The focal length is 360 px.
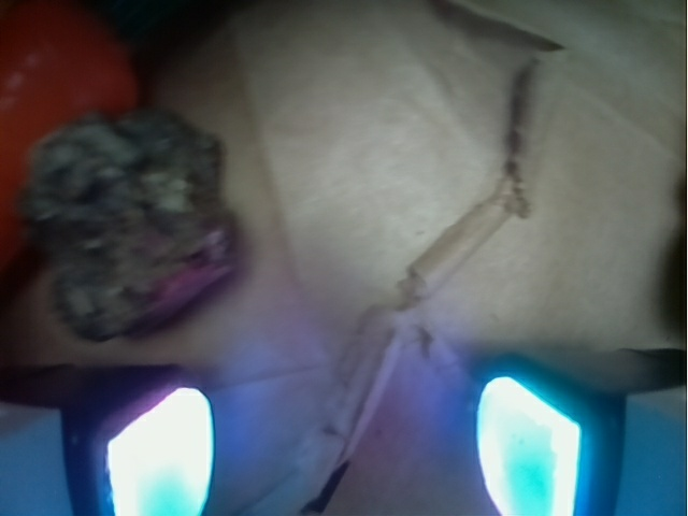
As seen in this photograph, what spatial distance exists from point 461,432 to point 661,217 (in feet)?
0.211

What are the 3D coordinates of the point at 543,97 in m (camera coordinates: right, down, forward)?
(0.048, -0.037, 0.075)

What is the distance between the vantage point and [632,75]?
0.074 m

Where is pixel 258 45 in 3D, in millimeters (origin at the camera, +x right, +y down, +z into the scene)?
(-16, -52, 82)

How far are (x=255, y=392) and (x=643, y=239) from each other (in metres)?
0.091

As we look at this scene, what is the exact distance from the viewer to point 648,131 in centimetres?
7.3

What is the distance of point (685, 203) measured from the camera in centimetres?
7.0

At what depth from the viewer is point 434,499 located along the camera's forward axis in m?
0.072

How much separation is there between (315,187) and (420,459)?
0.063 meters

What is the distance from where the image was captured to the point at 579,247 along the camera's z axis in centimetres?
7.3

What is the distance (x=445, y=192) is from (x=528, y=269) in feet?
0.078

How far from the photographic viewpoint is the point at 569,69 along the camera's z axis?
0.075 metres

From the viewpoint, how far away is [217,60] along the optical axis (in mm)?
83

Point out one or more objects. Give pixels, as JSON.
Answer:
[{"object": "rock", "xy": [123, 219]}]

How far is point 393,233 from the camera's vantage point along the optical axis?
0.253ft
